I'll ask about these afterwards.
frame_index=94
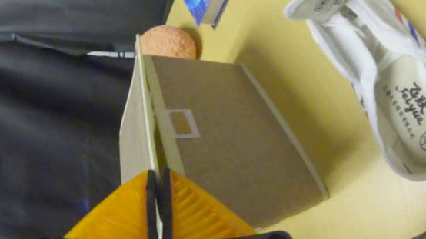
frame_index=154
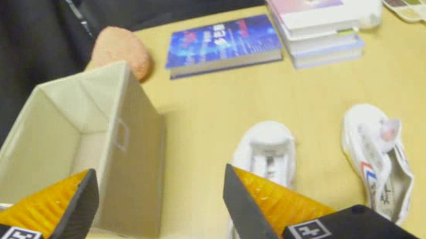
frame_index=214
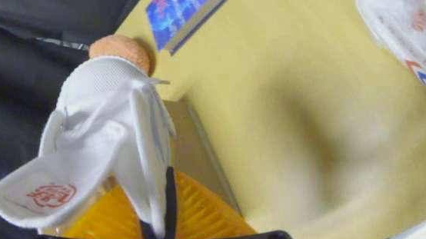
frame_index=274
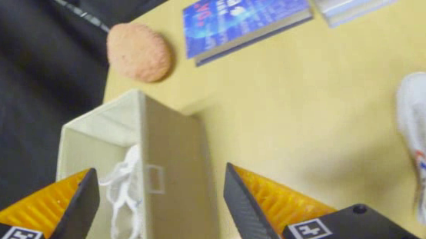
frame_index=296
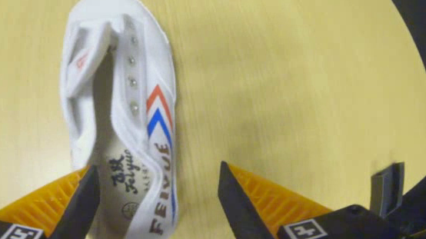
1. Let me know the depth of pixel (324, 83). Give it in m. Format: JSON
{"value_m": 0.267}
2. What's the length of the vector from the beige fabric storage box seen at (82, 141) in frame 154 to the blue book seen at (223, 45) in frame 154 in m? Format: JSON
{"value_m": 0.390}
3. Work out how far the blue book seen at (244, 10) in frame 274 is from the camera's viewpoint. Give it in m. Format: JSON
{"value_m": 0.459}
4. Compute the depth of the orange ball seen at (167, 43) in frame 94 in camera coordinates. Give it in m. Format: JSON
{"value_m": 0.519}
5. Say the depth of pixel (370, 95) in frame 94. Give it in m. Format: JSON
{"value_m": 0.149}
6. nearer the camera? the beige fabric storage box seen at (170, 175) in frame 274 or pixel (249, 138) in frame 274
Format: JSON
{"value": "beige fabric storage box seen at (170, 175) in frame 274"}
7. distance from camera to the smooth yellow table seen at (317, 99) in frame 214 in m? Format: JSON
{"value_m": 0.313}
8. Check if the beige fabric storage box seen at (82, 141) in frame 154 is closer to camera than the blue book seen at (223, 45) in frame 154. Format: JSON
{"value": true}
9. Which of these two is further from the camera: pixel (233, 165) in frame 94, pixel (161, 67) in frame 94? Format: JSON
{"value": "pixel (161, 67) in frame 94"}
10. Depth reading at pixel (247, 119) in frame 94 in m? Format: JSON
{"value_m": 0.291}
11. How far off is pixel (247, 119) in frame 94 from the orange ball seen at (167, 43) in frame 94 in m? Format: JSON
{"value_m": 0.326}
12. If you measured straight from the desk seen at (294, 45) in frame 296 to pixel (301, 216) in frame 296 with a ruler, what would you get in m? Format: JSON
{"value_m": 0.226}
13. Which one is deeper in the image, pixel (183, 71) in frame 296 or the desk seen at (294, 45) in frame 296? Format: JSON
{"value": "desk seen at (294, 45) in frame 296"}
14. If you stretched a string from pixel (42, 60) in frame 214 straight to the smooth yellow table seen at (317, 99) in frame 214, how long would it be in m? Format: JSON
{"value_m": 0.872}
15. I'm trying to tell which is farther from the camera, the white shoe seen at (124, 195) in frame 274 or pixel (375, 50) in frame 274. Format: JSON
{"value": "white shoe seen at (124, 195) in frame 274"}
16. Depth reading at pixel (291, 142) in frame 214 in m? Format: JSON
{"value_m": 0.332}
